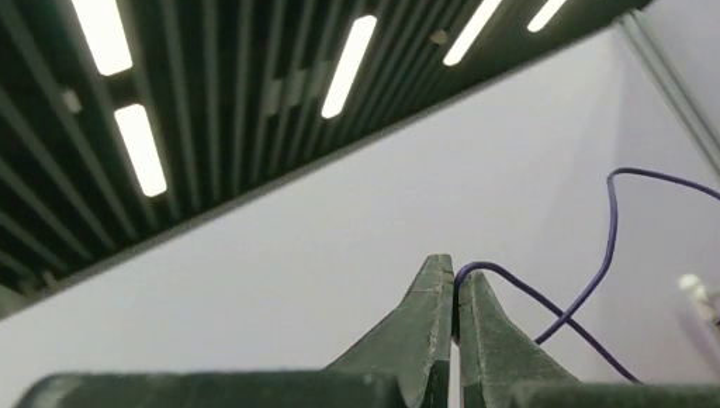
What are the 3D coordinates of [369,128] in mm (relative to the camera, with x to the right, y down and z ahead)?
(79, -516, 4219)

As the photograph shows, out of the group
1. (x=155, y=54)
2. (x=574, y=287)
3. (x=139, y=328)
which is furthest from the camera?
(x=155, y=54)

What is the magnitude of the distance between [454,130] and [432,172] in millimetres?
70

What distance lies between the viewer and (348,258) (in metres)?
0.770

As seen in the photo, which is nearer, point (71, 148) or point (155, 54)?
point (155, 54)

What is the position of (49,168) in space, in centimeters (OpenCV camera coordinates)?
(-137.6, -16.2, 299.0)

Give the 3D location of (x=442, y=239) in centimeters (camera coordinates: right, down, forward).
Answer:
(10.9, 4.7, 78.7)

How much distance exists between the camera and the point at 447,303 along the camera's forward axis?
0.371ft

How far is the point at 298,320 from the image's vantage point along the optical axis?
0.747 meters

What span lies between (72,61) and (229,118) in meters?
0.926

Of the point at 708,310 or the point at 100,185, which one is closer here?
the point at 708,310

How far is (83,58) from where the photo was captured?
2.426 m

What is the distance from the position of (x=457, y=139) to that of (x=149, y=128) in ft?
8.145

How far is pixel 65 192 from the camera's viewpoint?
3.217 m

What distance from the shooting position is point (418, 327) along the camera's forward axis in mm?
100

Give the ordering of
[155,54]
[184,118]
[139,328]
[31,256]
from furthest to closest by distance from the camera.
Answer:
[31,256] > [184,118] > [155,54] > [139,328]

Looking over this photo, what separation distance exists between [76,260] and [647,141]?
12.323 ft

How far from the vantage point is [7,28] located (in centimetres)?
221.1

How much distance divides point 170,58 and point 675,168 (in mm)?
2264

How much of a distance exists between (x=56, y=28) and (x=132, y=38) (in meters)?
0.249

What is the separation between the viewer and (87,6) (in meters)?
2.189

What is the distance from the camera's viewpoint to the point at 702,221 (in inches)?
32.69

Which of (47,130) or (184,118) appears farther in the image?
(184,118)
